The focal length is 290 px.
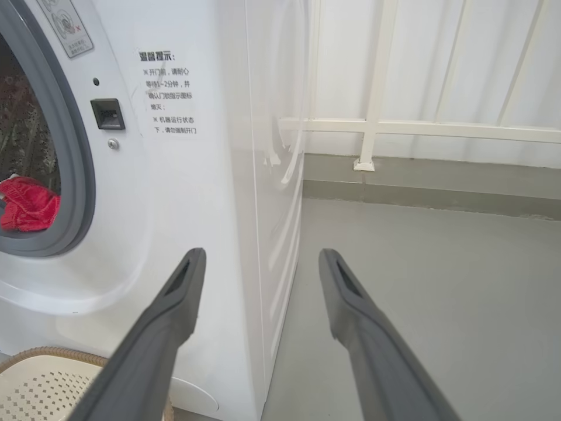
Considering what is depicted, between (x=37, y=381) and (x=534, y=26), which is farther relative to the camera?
(x=534, y=26)

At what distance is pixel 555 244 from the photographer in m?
0.812

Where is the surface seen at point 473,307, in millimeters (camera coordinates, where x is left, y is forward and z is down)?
(-402, 630, 203)

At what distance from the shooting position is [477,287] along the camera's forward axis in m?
0.680

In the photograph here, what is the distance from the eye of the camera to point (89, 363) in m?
0.356

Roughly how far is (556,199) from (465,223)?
1.055 feet

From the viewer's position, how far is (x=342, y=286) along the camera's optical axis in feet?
0.272

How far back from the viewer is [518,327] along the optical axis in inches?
23.08

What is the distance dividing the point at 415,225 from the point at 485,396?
1.621 ft

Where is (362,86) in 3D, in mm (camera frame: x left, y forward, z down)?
(-267, 963, -410)

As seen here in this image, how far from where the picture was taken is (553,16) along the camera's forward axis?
0.802 metres

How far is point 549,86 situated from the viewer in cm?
89.5

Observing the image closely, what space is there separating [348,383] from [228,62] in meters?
0.514

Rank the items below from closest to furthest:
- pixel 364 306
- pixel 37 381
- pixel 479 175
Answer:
pixel 364 306
pixel 37 381
pixel 479 175

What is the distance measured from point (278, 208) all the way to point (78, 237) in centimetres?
22.1

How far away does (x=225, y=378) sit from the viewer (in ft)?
1.042

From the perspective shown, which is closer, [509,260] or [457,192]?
[509,260]

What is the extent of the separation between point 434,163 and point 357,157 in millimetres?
317

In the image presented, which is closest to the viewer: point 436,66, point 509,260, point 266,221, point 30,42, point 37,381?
point 30,42

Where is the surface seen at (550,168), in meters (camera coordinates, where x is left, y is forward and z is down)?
(-0.971, 1.086, -0.153)

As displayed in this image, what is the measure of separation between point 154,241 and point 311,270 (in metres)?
0.531

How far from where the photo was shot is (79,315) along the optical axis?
12.37 inches
